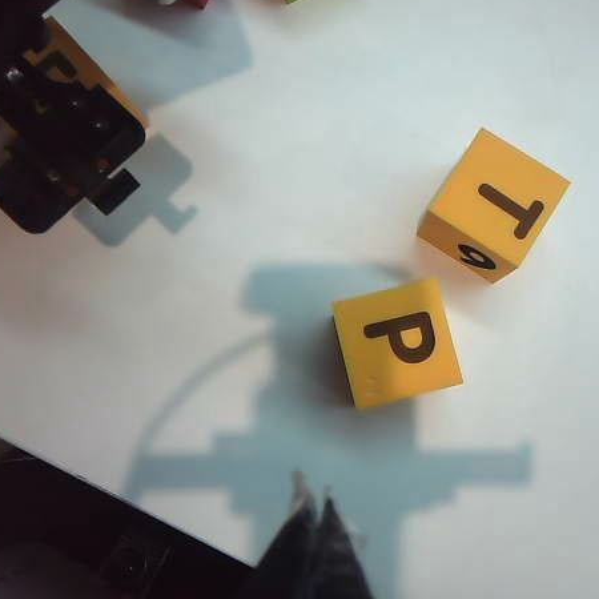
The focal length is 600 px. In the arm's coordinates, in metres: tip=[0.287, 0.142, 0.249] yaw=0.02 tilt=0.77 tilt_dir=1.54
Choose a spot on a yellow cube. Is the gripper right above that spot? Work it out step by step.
Yellow cube: pixel (394, 333)
Spot straight below the gripper: (338, 442)
Offset right in the image ~ 0.025 m
Offset up in the image ~ 0.051 m
Image right, in the arm's axes = (cos(yaw), sin(yaw)) = (cos(0.02), sin(0.02)) = (1.000, 0.020)
Image up, in the arm's axes = (-sin(yaw), cos(yaw)) = (-0.020, 1.000)
Move = offset right * image right + offset up * image up = 0.025 * (1.000, 0.020) + 0.051 * (-0.020, 1.000) = (0.024, 0.051) m
Target = tip + move = (0.287, 0.142) + (0.024, 0.051) = (0.311, 0.193) m
Length of the move = sqrt(0.024**2 + 0.051**2) = 0.056 m
Lined up (within 0.02 m)? 0.056 >= 0.02, so no
